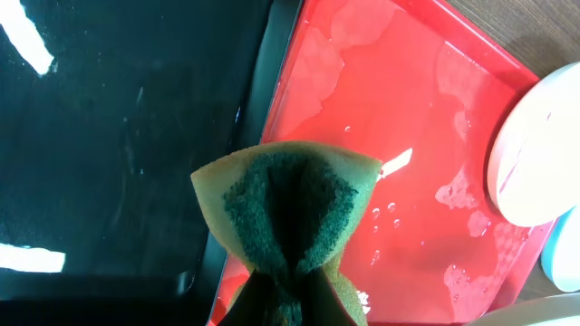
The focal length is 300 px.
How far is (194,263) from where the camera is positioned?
0.697ft

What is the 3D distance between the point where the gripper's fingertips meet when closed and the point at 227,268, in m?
0.147

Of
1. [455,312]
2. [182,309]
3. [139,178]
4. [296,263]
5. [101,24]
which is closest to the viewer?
[296,263]

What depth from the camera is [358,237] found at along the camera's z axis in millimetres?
266

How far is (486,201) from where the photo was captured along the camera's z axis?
324 millimetres

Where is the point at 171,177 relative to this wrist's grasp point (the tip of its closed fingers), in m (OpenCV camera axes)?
(-0.077, -0.025, 0.096)

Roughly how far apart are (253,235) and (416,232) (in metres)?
0.258

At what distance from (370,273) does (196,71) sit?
0.236m

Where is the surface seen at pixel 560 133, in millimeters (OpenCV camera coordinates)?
(301, -34, 324)

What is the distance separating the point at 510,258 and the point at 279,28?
40.6 cm

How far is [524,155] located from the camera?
1.037 ft

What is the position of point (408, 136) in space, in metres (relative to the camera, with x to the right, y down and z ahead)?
(0.103, -0.024, 0.258)

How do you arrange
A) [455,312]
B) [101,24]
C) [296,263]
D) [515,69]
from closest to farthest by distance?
[296,263]
[101,24]
[515,69]
[455,312]

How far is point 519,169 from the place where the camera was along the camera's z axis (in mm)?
322

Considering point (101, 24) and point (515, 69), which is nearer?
point (101, 24)

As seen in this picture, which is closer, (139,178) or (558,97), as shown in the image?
(139,178)

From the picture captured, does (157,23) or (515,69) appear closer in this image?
(157,23)

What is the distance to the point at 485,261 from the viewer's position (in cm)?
35.5

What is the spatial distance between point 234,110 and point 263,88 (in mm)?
25

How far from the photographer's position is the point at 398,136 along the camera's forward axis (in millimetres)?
253

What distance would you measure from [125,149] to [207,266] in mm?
96

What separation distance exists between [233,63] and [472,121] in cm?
23.5

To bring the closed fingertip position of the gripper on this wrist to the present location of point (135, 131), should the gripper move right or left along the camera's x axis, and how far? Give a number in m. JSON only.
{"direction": "left", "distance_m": 0.093}

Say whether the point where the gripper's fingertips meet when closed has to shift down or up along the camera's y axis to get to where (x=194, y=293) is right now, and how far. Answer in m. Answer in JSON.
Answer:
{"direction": "down", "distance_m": 0.061}

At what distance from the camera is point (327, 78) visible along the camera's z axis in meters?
0.215

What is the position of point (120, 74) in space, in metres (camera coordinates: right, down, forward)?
(-0.097, -0.051, 0.166)

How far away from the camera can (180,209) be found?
0.199 metres
